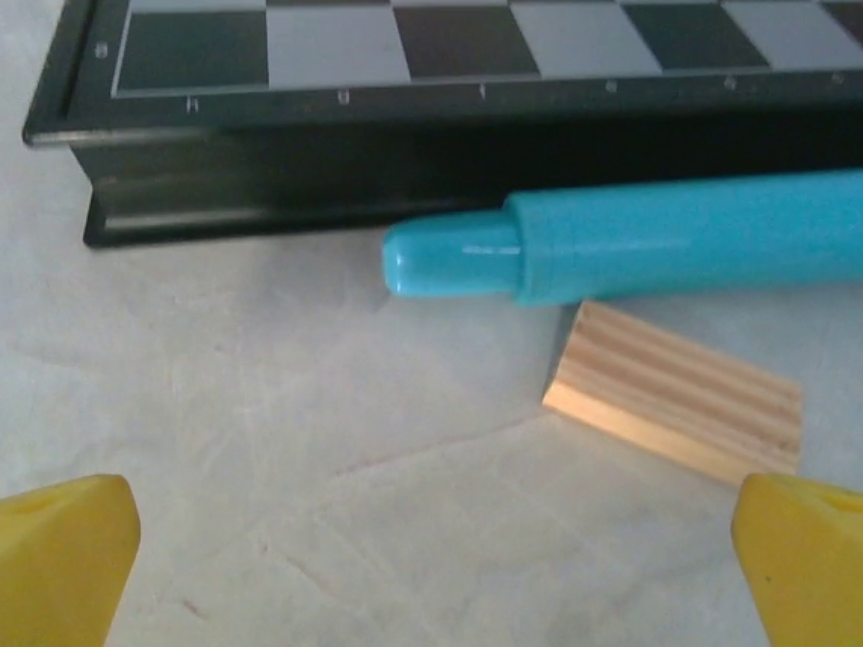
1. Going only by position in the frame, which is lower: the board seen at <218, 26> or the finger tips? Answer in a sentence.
The finger tips are lower in the frame.
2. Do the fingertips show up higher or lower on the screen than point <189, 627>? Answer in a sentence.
The fingertips are higher in the image.
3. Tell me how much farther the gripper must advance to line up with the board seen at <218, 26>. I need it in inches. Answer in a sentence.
To be level with the board seen at <218, 26>, the gripper must still advance 5.0 in.
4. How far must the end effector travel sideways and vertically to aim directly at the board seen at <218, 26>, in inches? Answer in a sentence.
To point right at the board seen at <218, 26>, I need to shift 2.5 in to the left and 2.5 in up.
